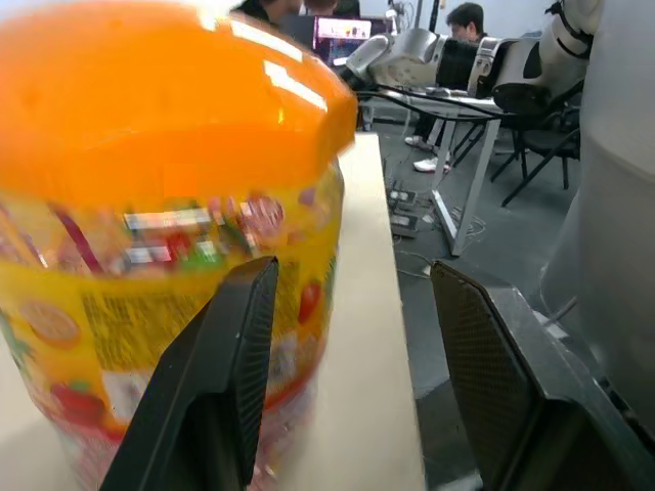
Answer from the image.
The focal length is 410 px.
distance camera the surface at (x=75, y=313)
4.1 inches
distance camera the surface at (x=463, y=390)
3.1 inches
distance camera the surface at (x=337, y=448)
9.0 inches
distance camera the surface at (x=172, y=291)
4.2 inches
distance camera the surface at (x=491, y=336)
2.8 inches
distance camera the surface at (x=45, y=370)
4.7 inches
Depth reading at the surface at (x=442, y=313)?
3.8 inches
